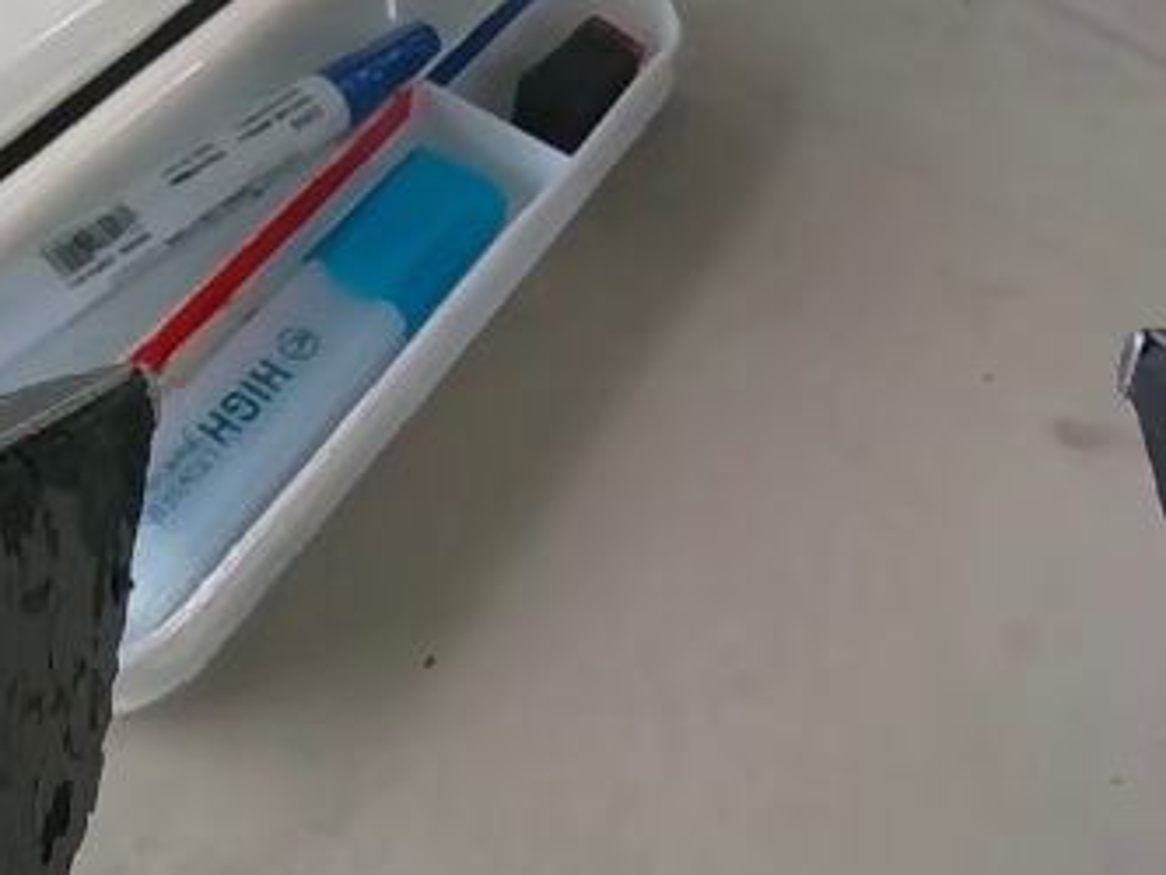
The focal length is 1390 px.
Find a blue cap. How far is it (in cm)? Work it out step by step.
Position in the image: (432, 218)
Edge pixels: (369, 193), (463, 272)
Apparent span = sqrt((463 - 369)^2 + (272 - 193)^2) = 123 px
Real span: about 2.3 cm
Depth = focal length * real span / apparent span = 1390 * 2.3 / 123 = 26.0 cm
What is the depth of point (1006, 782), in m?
0.22
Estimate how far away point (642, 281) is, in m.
0.27
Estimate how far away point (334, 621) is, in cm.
21.2
